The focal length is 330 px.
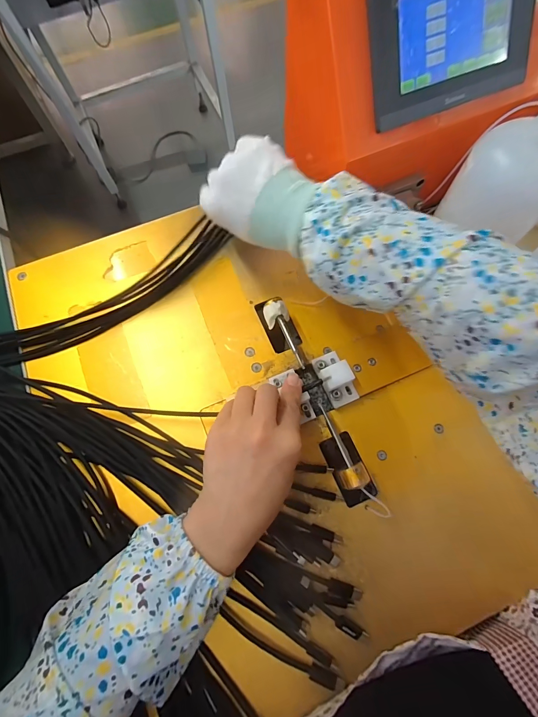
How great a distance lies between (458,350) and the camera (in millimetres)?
233

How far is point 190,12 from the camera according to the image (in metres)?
1.175

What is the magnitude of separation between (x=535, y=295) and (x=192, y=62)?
1.642 meters

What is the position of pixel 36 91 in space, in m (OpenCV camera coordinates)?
(-0.819, -0.940, 1.172)

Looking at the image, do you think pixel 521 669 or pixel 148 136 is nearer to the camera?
pixel 521 669

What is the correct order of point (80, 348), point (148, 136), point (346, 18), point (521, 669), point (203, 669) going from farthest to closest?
point (148, 136) → point (80, 348) → point (203, 669) → point (346, 18) → point (521, 669)

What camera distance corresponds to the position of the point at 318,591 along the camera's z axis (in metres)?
0.265

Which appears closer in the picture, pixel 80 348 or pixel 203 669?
pixel 203 669

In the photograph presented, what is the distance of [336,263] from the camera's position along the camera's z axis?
247 millimetres

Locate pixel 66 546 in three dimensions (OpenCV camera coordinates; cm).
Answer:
(-16.5, 15.3, 27.0)

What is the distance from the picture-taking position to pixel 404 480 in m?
0.294

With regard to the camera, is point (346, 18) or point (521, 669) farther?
point (346, 18)

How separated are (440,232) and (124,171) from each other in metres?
1.555

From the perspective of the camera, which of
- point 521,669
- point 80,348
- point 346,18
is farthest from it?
point 80,348

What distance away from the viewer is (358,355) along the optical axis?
0.325 meters

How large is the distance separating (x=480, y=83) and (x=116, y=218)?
54.50 inches

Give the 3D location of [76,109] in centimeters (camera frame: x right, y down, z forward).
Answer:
(-73.7, -95.1, 127.3)

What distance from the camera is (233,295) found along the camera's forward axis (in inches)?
14.14

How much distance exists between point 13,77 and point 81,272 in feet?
4.238

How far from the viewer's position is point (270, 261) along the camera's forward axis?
36.8 cm

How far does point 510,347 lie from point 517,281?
3.9 centimetres

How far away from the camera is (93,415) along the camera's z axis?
307mm

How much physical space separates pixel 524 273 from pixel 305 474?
0.728 ft
